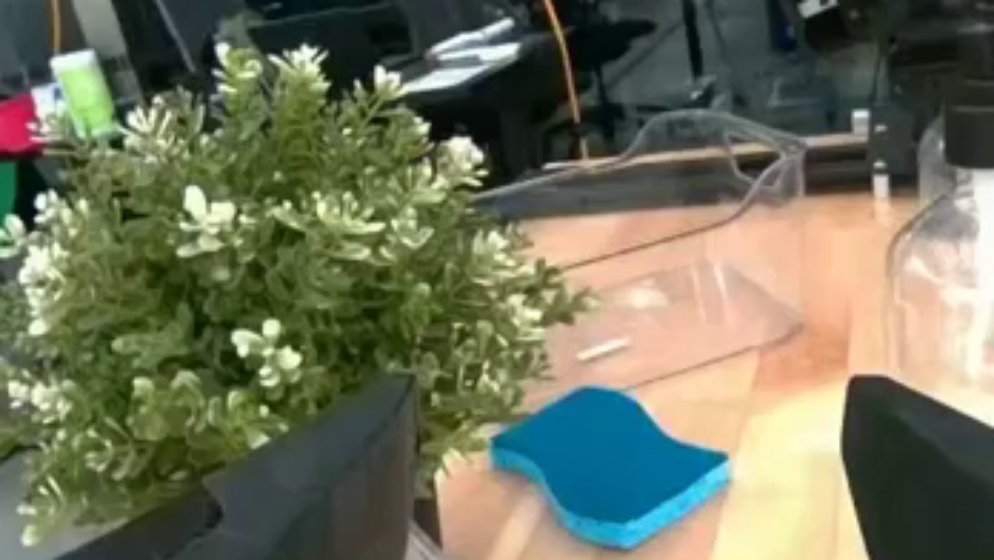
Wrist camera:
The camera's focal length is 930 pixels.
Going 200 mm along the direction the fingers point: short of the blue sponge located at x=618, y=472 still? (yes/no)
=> Yes.
